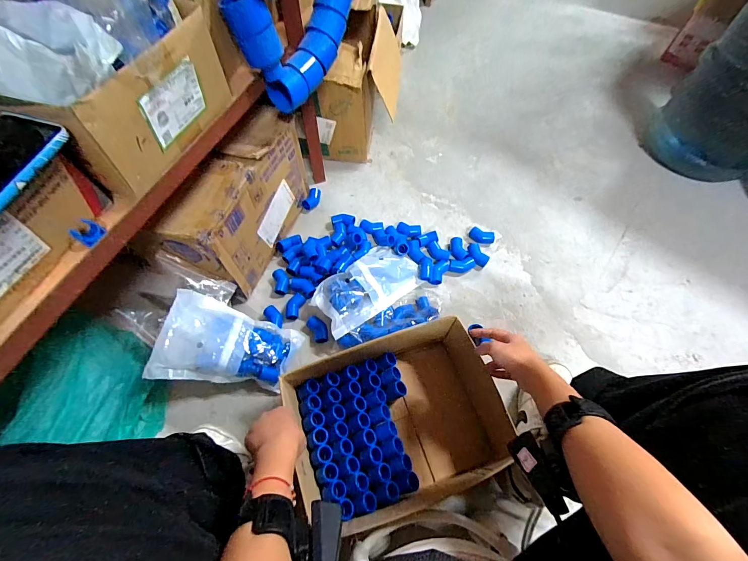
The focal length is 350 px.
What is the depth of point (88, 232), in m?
0.390
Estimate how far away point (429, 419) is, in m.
0.498
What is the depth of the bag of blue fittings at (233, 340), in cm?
60.9
